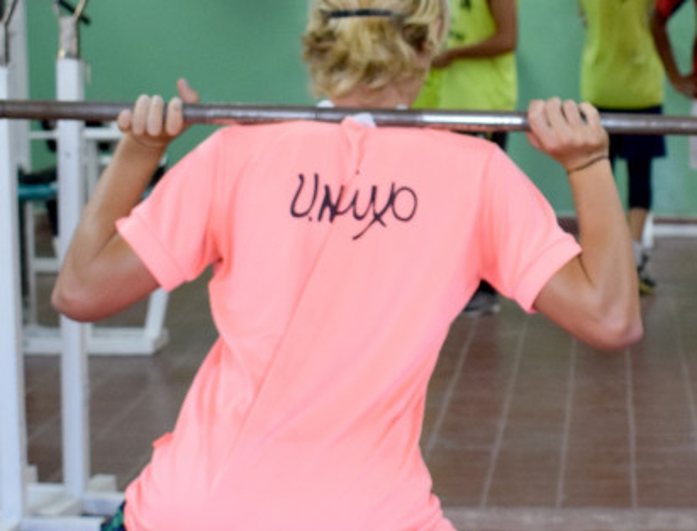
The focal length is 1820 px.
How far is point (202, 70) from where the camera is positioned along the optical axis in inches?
392

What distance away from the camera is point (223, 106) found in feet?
8.54

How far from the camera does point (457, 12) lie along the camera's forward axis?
739 cm

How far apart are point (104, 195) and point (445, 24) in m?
0.49

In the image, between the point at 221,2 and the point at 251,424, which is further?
the point at 221,2

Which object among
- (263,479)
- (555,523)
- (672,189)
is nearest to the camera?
(263,479)

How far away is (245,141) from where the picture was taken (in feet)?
7.43

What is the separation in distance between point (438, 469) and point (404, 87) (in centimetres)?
296

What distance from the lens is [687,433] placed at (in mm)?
5561

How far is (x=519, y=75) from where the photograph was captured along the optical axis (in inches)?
384

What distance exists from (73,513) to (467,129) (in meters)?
2.62

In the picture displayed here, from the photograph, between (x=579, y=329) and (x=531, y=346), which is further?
(x=531, y=346)

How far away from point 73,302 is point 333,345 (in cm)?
39

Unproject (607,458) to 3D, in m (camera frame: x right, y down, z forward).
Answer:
(0.76, 0.57, 5.28)

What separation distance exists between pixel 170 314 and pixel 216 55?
7.90ft

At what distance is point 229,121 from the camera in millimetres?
2501

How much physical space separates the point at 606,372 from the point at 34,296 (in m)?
2.42

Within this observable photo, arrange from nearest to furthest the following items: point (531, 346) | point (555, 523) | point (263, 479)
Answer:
point (263, 479) → point (555, 523) → point (531, 346)

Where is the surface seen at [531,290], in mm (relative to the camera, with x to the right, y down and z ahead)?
(223, 31, 2209)

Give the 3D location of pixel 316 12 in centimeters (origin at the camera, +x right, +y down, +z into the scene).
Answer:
(-4, -33, 238)

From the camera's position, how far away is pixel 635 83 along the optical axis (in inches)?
310

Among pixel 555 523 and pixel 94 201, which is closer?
pixel 94 201

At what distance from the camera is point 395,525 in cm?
215
